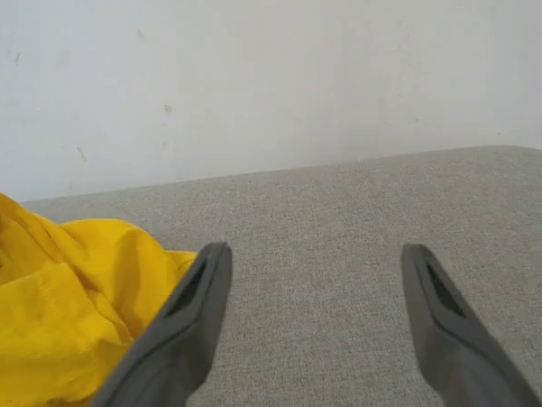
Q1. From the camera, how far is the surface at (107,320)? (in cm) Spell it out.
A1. Twenty-three centimetres

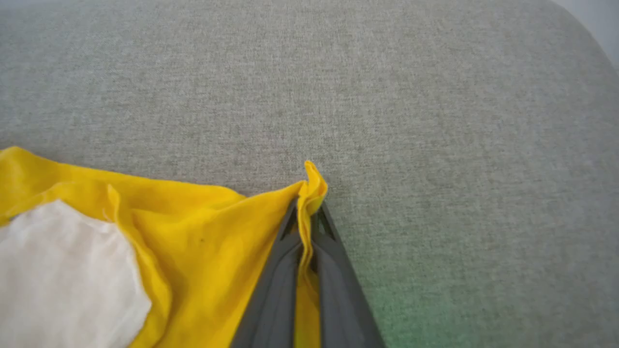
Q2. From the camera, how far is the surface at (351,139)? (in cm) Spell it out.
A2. Twelve centimetres

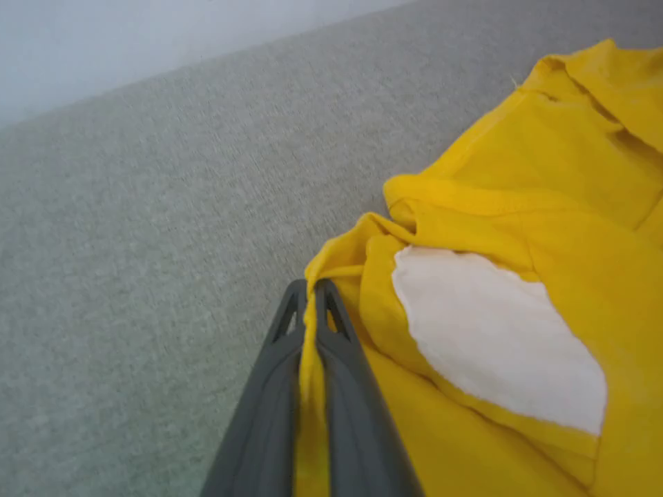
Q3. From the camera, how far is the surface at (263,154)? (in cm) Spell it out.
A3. Nineteen centimetres

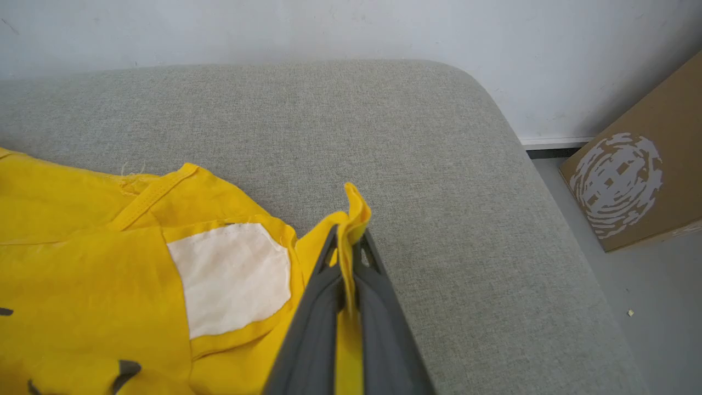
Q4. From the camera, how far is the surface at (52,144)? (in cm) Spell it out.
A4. Twenty centimetres

